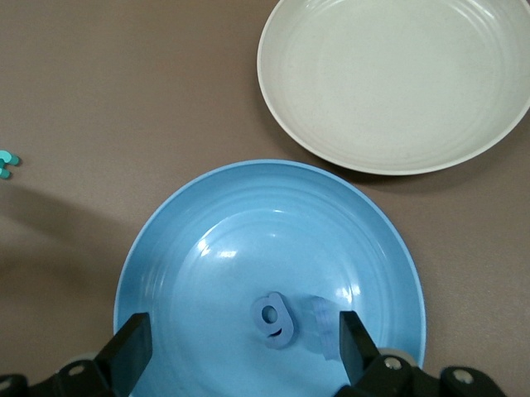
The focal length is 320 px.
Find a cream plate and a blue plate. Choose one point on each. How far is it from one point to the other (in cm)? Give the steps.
Cream plate: at (389, 74), depth: about 25.5 cm
Blue plate: at (166, 248), depth: about 23.3 cm
Gap in the image plane: about 21.9 cm
Depth gap = 25.5 - 23.3 = 2.2 cm
Straight-line distance = sqrt(gap in the image plane^2 + depth gap^2) = sqrt(21.9^2 + 2.2^2) = 22.0 cm
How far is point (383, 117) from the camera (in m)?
0.246
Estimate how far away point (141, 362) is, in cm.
13.7
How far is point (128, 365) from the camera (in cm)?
12.5
